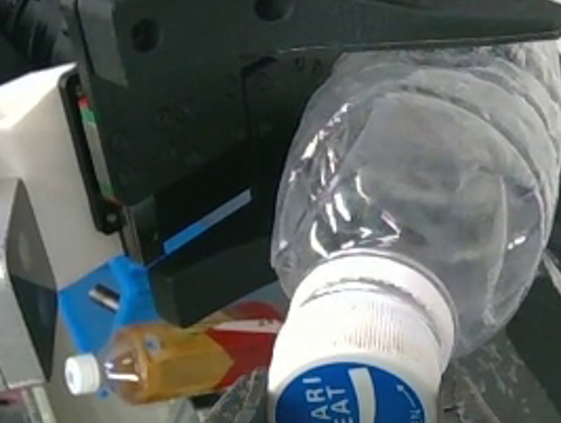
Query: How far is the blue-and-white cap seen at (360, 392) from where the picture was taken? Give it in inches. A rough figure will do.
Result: roughly 5 in
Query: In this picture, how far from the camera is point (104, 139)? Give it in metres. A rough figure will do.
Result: roughly 0.22 m
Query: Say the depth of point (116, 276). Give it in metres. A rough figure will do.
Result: roughly 0.78 m
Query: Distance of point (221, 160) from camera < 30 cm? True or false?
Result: true
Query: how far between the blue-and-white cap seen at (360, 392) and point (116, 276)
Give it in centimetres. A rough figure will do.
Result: roughly 68 cm
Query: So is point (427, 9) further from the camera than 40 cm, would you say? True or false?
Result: false
